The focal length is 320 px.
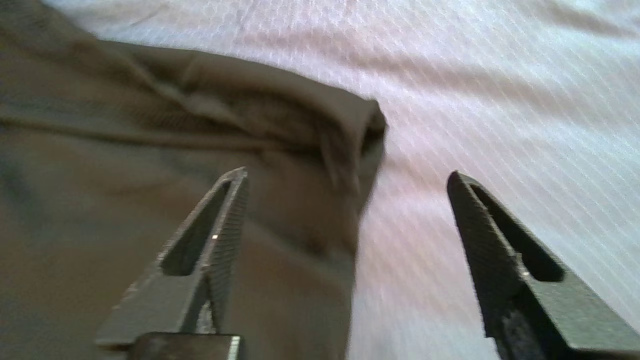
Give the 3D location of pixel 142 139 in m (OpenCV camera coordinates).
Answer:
(-0.107, -0.025, 0.193)

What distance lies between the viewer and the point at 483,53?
0.674 feet

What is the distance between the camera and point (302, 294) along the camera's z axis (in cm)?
17.8

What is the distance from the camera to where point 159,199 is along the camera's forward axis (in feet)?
0.607

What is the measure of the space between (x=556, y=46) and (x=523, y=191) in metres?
0.102

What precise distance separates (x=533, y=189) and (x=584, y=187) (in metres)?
0.030

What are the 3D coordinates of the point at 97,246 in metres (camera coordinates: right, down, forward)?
(-0.126, 0.037, 0.182)

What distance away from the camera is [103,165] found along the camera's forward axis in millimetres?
192

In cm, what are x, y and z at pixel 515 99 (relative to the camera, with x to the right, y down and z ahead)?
(12.3, -5.1, 20.3)

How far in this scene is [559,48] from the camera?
8.24 inches

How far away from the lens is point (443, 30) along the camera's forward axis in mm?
206

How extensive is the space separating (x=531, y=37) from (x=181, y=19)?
0.764ft

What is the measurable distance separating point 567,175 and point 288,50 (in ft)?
0.615

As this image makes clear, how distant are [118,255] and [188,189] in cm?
5.4

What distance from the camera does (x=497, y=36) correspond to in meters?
0.208

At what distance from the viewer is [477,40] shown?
0.678 ft

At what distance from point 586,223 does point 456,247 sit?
77 mm

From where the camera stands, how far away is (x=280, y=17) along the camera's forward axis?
0.702 ft
